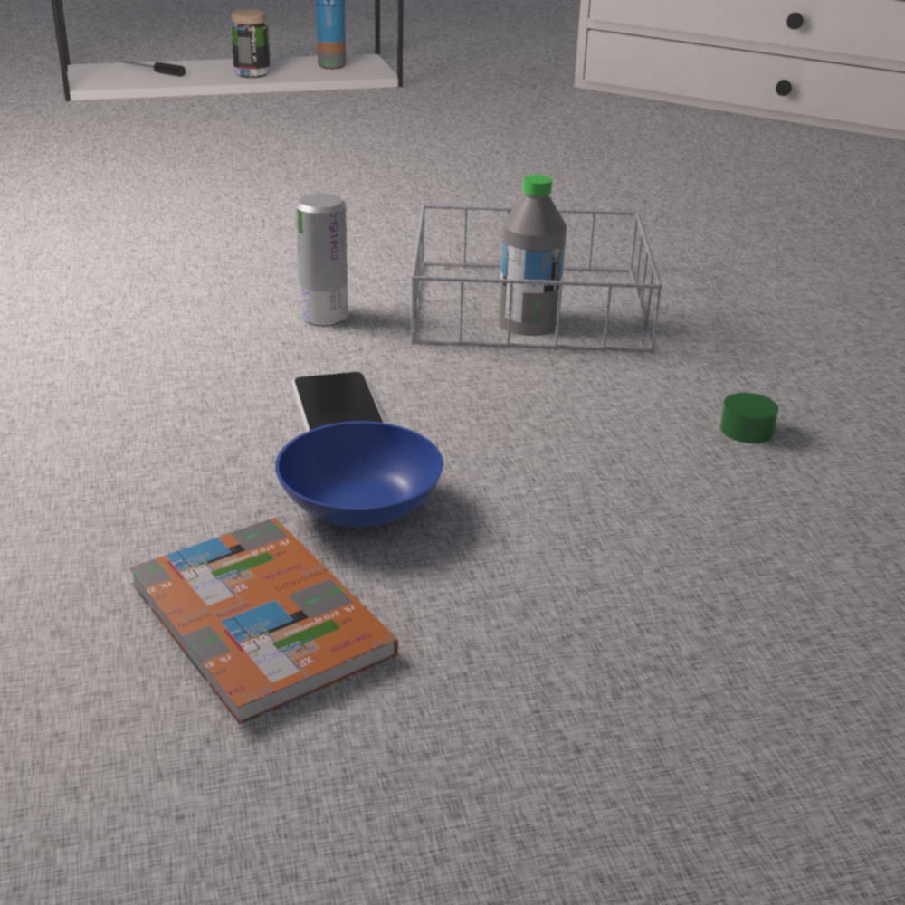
What distance separates the surface at 302,684 from the camera? No need to be exact.
=> I'd say 0.79 m.
What's the camera's distance to the book @ 261,617? No need to be exact.
=> Its depth is about 0.84 m.
Give me the direct distance from the bowl @ 358,471 to the bottle @ 532,260. No need to be exact.
=> Just about 0.35 m.
